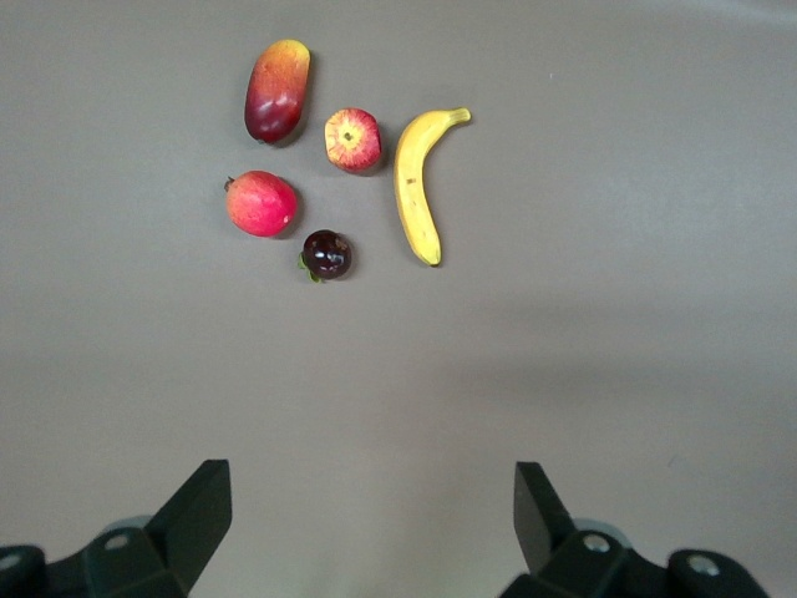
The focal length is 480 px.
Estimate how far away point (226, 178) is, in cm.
61.7
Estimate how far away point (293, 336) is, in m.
0.642
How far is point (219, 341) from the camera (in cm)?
64.5
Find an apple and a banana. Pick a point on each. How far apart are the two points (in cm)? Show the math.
Apple: pixel (350, 130), depth ≈ 54.5 cm
Banana: pixel (425, 131), depth ≈ 57.0 cm
Offset across the image ≈ 8.6 cm
Depth offset = 57.0 - 54.5 = 2.5 cm
Distance = √(offset across the image² + depth offset²) = √(8.6² + 2.5²) = 9.0 cm
